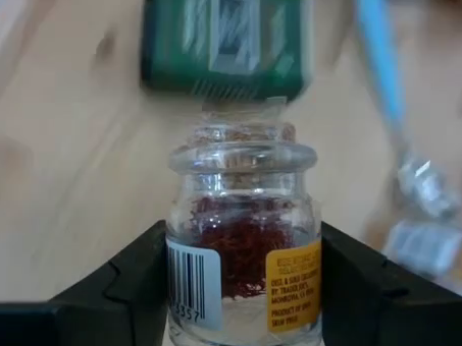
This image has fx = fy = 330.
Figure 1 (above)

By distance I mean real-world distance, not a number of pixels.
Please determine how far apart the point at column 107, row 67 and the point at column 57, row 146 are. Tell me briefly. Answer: ~2.0 inches
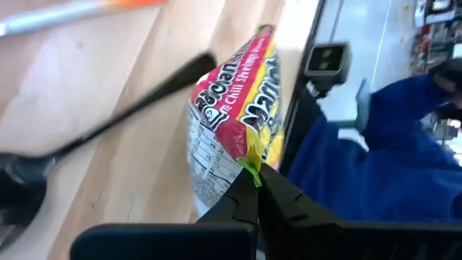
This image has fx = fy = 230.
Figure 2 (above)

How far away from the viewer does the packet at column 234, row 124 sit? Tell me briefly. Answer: About 3.9 inches.
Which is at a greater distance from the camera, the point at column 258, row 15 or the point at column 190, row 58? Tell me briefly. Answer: The point at column 258, row 15, by depth.
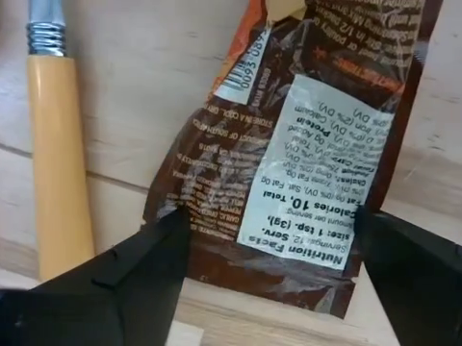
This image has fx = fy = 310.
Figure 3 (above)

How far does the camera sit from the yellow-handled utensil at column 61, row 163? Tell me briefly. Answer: Around 3.9 inches.
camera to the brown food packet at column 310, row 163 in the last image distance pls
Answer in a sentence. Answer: I'd estimate 3.8 inches.
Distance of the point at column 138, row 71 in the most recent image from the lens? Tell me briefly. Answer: Roughly 4.0 inches.
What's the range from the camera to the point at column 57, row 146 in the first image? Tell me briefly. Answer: Maybe 6.3 inches.
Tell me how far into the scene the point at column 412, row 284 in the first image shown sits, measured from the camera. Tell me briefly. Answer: Looks like 2.6 inches.
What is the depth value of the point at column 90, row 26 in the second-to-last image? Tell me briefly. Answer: About 5.0 inches from the camera.
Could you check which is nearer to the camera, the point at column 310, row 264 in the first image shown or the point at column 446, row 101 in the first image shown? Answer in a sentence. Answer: The point at column 310, row 264 in the first image shown is the nearer one.
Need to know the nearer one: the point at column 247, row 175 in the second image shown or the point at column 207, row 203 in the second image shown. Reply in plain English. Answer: Closer: the point at column 247, row 175 in the second image shown
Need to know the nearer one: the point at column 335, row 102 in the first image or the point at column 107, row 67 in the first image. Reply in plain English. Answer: Should be the point at column 107, row 67 in the first image.
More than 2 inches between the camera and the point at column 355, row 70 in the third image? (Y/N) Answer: Y
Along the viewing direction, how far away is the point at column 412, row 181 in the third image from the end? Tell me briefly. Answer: 7.8 inches.
